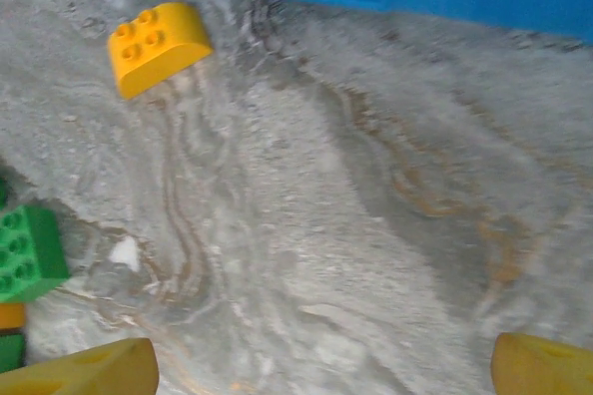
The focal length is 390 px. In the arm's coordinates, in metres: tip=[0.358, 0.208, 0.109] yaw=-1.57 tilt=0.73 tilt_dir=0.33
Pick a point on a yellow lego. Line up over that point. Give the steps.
Yellow lego: pixel (165, 40)
Where the gripper would land: (379, 329)
Offset right in the image ≈ -0.109 m
Offset up in the image ≈ 0.157 m
Image right, in the arm's axes = (cos(yaw), sin(yaw)) = (cos(-1.57), sin(-1.57)) = (0.001, -1.000)
Image up, in the arm's axes = (-sin(yaw), cos(yaw)) = (1.000, 0.001)
Move = offset right * image right + offset up * image up = -0.109 * (0.001, -1.000) + 0.157 * (1.000, 0.001) = (0.157, 0.109) m
Goal = tip + move = (0.358, 0.208) + (0.157, 0.109) = (0.515, 0.317) m
Length of the move = sqrt(0.157^2 + 0.109^2) = 0.191 m
Lined up to begin with (within 0.02 m)? 0.191 >= 0.02, so no
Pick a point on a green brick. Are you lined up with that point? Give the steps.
Green brick: pixel (34, 267)
Where the gripper would land: (379, 329)
Offset right in the image ≈ -0.187 m
Offset up in the image ≈ 0.033 m
Image right, in the arm's axes = (cos(yaw), sin(yaw)) = (cos(-1.57), sin(-1.57)) = (0.001, -1.000)
Image up, in the arm's axes = (-sin(yaw), cos(yaw)) = (1.000, 0.001)
Move = offset right * image right + offset up * image up = -0.187 * (0.001, -1.000) + 0.033 * (1.000, 0.001) = (0.033, 0.187) m
Goal = tip + move = (0.358, 0.208) + (0.033, 0.187) = (0.391, 0.395) m
Length of the move = sqrt(0.033^2 + 0.187^2) = 0.190 m
Lined up (within 0.02 m)? 0.190 >= 0.02, so no
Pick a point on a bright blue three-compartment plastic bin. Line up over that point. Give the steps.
Bright blue three-compartment plastic bin: pixel (589, 3)
Where the gripper would land: (379, 329)
Offset right in the image ≈ 0.087 m
Offset up in the image ≈ 0.114 m
Image right, in the arm's axes = (cos(yaw), sin(yaw)) = (cos(-1.57), sin(-1.57)) = (0.001, -1.000)
Image up, in the arm's axes = (-sin(yaw), cos(yaw)) = (1.000, 0.001)
Move = offset right * image right + offset up * image up = 0.087 * (0.001, -1.000) + 0.114 * (1.000, 0.001) = (0.114, -0.087) m
Goal = tip + move = (0.358, 0.208) + (0.114, -0.087) = (0.472, 0.121) m
Length of the move = sqrt(0.114^2 + (-0.087)^2) = 0.143 m
Lined up to begin with (within 0.02 m)? 0.143 >= 0.02, so no
